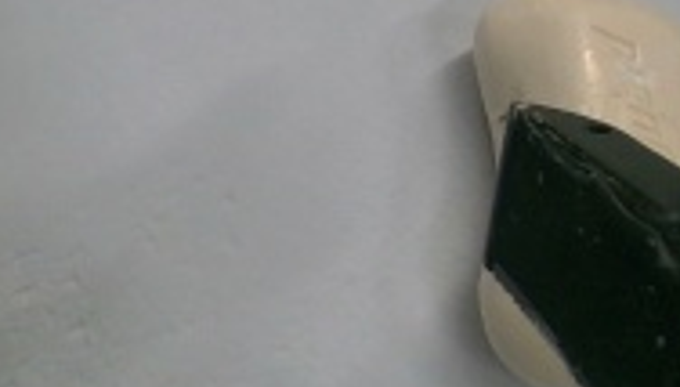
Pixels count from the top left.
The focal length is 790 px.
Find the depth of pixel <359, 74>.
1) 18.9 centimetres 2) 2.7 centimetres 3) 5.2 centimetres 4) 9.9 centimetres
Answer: 1
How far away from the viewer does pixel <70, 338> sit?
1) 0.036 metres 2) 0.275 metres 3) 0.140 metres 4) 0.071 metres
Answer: 3
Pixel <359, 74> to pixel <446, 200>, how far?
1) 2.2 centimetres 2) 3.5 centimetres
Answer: 2
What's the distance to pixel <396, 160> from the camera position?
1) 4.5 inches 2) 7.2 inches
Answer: 2
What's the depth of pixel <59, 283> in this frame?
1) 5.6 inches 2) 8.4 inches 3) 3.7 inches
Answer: 1
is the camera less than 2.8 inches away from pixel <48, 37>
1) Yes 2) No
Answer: 2
